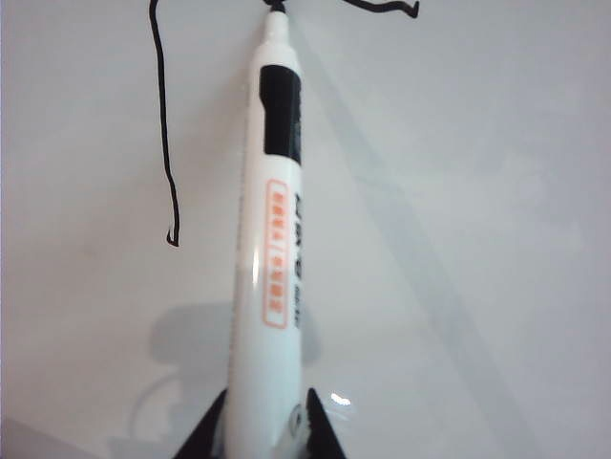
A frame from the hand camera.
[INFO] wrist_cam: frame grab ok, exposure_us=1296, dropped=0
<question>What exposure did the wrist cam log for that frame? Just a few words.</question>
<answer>1296 µs</answer>
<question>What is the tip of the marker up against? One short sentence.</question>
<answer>The tip is against a glossy white surface.</answer>
<question>How far is the slim white-barrelled marker pen seen at column 274, row 269 away from the spot at pixel column 276, row 251 (centimetres)? Leave out the unit.</question>
<answer>0.4</answer>
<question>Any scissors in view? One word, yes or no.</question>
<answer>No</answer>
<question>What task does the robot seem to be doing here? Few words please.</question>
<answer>Drawing or writing with a marker</answer>
